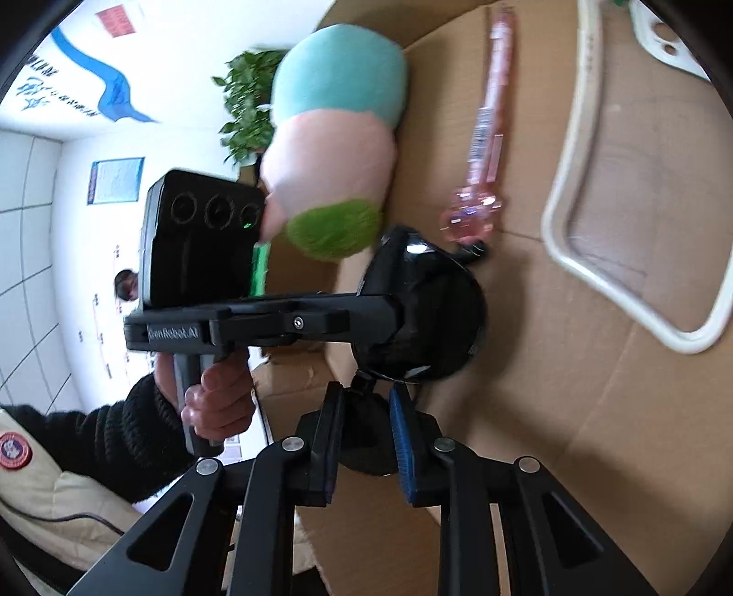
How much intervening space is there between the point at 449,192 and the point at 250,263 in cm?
13.3

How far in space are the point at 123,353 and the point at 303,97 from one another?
2976 millimetres

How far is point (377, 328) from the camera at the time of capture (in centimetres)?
11.5

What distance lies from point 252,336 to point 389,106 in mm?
169

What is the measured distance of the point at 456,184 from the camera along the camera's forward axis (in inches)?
5.31

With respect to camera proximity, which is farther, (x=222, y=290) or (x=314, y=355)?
(x=314, y=355)

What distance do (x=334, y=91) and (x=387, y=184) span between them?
77 millimetres

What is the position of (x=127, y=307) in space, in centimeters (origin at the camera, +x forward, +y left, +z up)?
(190.5, 213.5, 5.4)

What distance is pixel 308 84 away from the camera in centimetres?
13.2

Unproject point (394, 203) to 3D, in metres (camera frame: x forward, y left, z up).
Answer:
(0.190, -0.022, 0.078)

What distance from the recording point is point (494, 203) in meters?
0.112

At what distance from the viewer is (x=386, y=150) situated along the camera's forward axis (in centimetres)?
16.8

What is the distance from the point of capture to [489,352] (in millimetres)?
122

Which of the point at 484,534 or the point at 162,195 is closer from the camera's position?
the point at 484,534

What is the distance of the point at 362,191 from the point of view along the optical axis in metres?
0.172

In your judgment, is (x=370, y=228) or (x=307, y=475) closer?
(x=307, y=475)

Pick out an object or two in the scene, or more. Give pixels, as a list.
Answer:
- sunglasses (425,317)

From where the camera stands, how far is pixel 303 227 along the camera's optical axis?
0.571 ft
